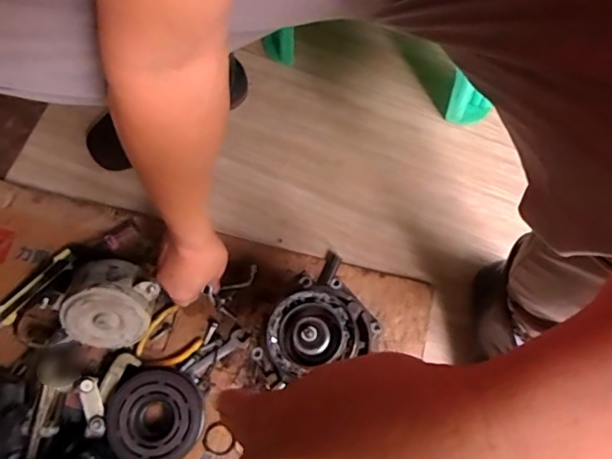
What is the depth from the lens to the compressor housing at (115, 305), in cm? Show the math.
Edges: (59, 306), (155, 306)
True span parallel to the image plane ≈ 11.7 cm
Span in the image = 155 - 59 = 96 px
Focal length ≈ 500 px
Depth = focal length * true span / span in the image = 500 * 11.7 / 96 = 60.9 cm
